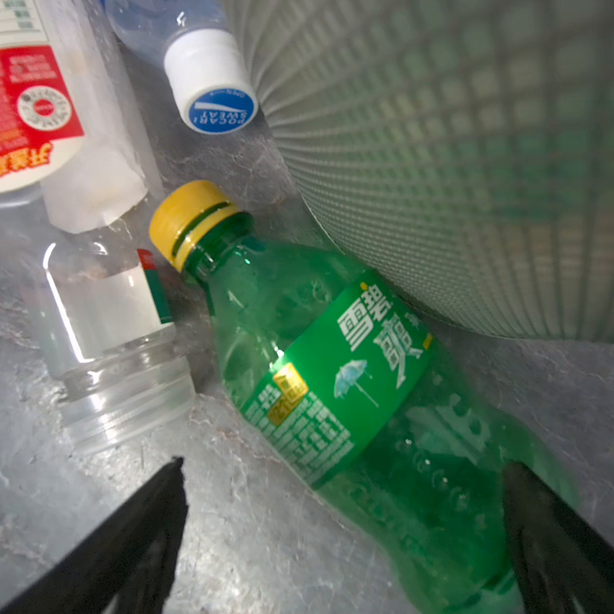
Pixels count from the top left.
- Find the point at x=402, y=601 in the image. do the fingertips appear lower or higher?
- The fingertips are higher in the image.
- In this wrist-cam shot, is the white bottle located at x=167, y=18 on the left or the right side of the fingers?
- Should be left.
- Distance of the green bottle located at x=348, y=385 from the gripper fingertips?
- Distance is 25mm.
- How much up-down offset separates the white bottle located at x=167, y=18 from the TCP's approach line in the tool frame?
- Estimate: 107mm up.
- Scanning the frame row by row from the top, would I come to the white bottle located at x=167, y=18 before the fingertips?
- Yes.
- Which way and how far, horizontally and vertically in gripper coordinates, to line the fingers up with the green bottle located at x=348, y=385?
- Move 2mm left and 20mm up.
